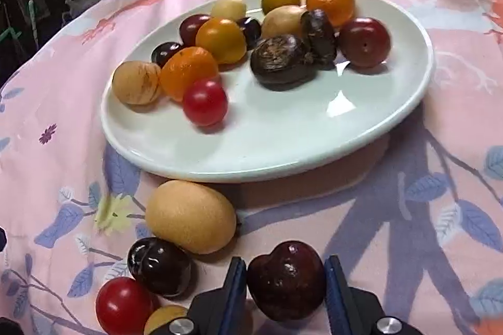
(1) What horizontal direction, left or right, takes the large tan fruit located at (191, 215) to the white plate located at (271, 133) in this picture?
Solution: right
(2) Does the large tan fruit located at (191, 215) measure less than 7 centimetres in width? Write 1 for yes and 0 for no.
Solution: 1
(3) Along the camera's depth axis, is the white plate located at (271, 133) farther or closer than the large tan fruit located at (191, 215)?
Solution: farther
(4) The white plate located at (271, 133) doesn't move. Which direction in the frame, up or down, does the large tan fruit located at (191, 215) have to travel to reach it?
Solution: up
